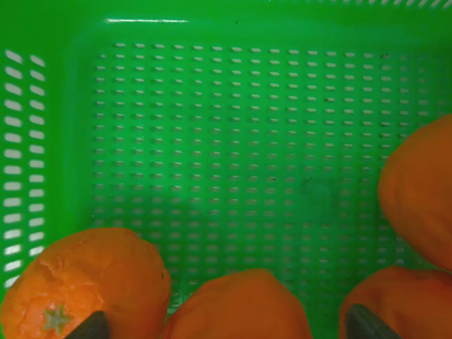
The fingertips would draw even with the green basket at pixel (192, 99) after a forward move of 99 mm.
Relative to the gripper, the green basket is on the left.
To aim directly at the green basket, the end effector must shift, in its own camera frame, up.
